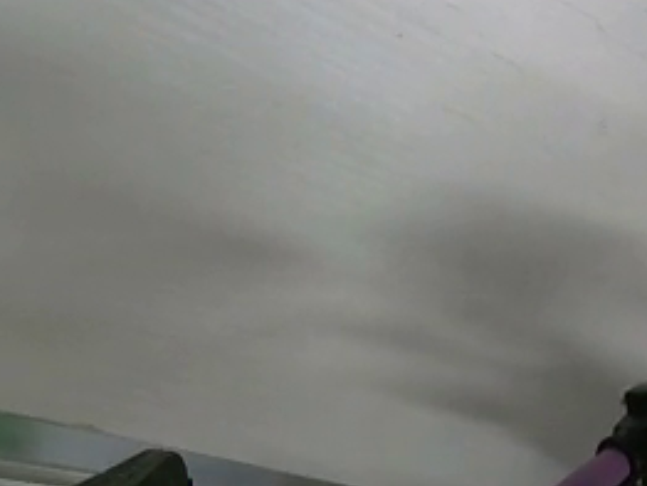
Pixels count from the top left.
- What depth would a depth sensor at the camera report for the point at (176, 376) in mm?
- 272 millimeters.
- Quick one: depth of the point at (571, 193) in mm?
- 263 millimeters.
- How much is the distance from the point at (571, 193) to the point at (332, 319) in mm?
- 74 millimeters.
